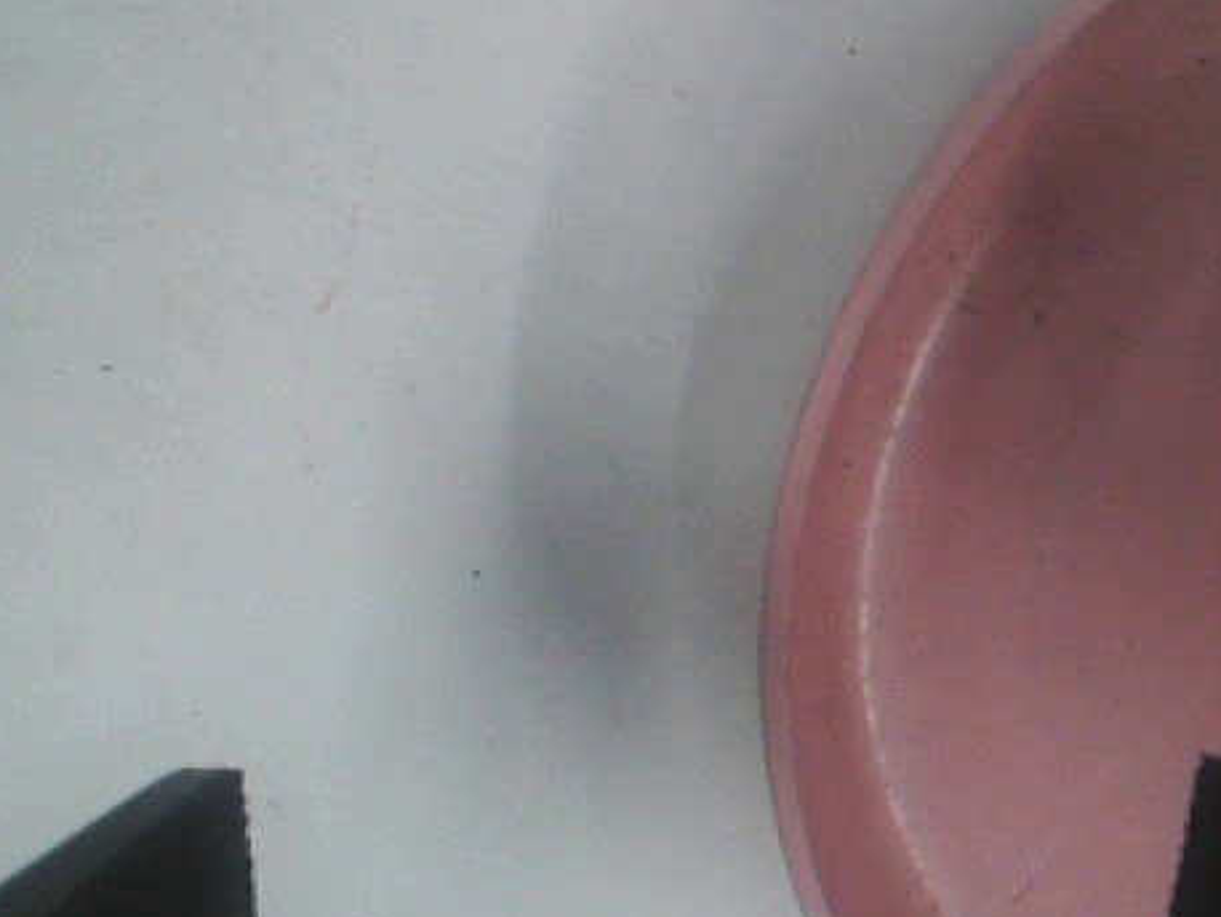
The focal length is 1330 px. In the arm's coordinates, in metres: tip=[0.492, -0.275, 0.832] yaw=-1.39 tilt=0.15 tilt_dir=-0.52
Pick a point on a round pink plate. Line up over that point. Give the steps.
Round pink plate: at (1155, 337)
Where the gripper would land: (655, 610)
Error right in the picture: about 0.070 m
Error up in the picture: about 0.039 m
Picture right, in the arm's axes = (cos(yaw), sin(yaw)) = (cos(-1.39), sin(-1.39)) = (0.180, -0.984)
Picture up, in the arm's axes = (-sin(yaw), cos(yaw)) = (0.984, 0.180)
Move = error right * picture right + error up * picture up = 0.070 * (0.180, -0.984) + 0.039 * (0.984, 0.180) = (0.051, -0.062) m
Target = tip + move = (0.492, -0.275) + (0.051, -0.062) = (0.543, -0.337) m
Length of the move = sqrt(0.051^2 + (-0.062)^2) = 0.080 m
Lined up before moving (within 0.02 m)? 0.080 >= 0.02, so no
